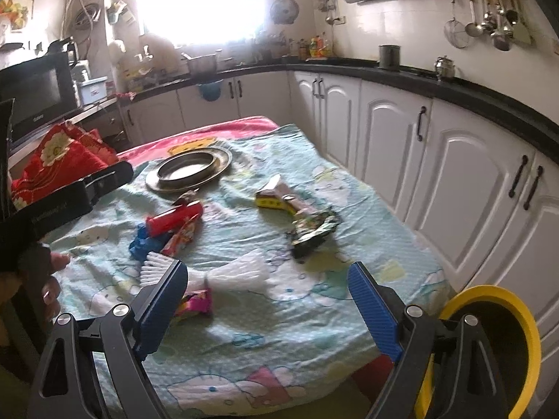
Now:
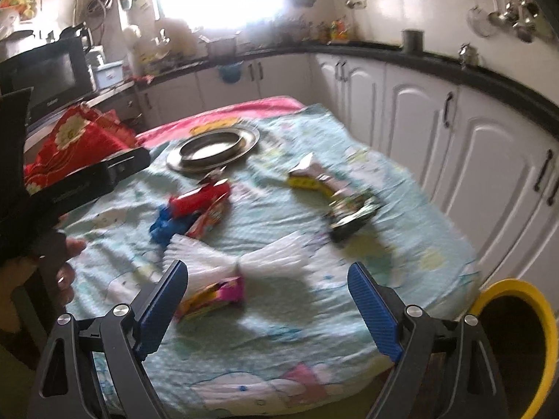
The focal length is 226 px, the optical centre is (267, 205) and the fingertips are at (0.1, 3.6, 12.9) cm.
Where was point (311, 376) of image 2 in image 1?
[273, 379]
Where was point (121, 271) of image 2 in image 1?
[104, 285]
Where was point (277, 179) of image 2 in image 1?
[246, 199]
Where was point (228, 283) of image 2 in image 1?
[197, 295]
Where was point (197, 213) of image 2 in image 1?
[171, 232]
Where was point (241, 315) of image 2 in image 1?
[209, 324]
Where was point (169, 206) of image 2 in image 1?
[146, 225]
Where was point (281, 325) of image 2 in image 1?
[245, 333]
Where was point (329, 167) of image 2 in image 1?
[295, 187]
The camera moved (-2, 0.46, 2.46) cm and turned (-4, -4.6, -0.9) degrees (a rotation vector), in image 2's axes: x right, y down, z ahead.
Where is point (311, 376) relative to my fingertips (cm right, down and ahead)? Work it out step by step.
Same point in image 1: (273, 379)
Lens distortion: too large to triangulate
Depth by eye ≈ 14.0 cm
Right of the camera ≈ 3.5 cm
Down from the camera ≈ 13.8 cm
From the fingertips = (right, down, depth) - fingertips = (3.5, 13.8, 14.0) - (0.1, 3.6, 12.9) = (3.4, 10.2, 1.1) cm
Would closing now pinch that exact spot? no
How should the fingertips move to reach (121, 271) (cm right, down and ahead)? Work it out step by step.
Same point in image 1: (104, 285)
Lens distortion: too large to triangulate
Depth by eye ≈ 24.2 cm
Right of the camera ≈ -19.3 cm
Down from the camera ≈ 8.8 cm
From the fingertips = (right, down, depth) - fingertips = (-19.3, 8.8, 24.2) - (0.1, 3.6, 12.9) = (-19.4, 5.2, 11.3) cm
Would closing now pinch that exact spot? no
